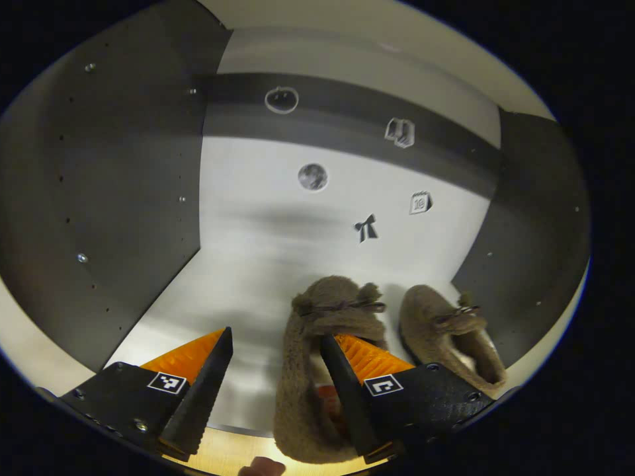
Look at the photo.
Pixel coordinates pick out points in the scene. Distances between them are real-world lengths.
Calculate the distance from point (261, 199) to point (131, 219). It's about 17.1 centimeters.
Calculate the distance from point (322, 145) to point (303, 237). It's about 14.8 centimeters.
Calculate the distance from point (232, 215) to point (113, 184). It's about 18.8 centimeters.
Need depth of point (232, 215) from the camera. Its depth is about 28.3 centimeters.
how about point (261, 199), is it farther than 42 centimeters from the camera no
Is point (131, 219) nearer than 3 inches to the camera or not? no
